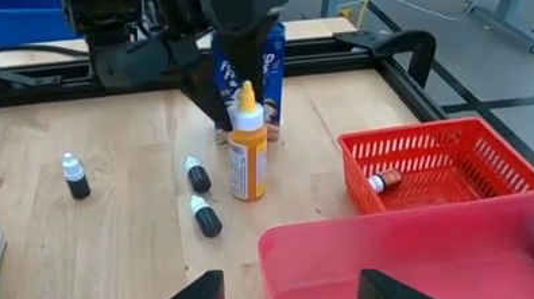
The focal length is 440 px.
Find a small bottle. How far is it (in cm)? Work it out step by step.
Position in the image: (247, 140)
Endpoints: (228, 141), (266, 141)
Apparent span = 266 - 228 = 38 px
Real span: about 3.4 cm
Depth = focal length * real span / apparent span = 440 * 3.4 / 38 = 39.4 cm
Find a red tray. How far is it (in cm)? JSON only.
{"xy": [517, 257], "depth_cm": 37.4}
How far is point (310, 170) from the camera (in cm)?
46.5
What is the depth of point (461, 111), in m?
2.071
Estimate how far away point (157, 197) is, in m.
0.437
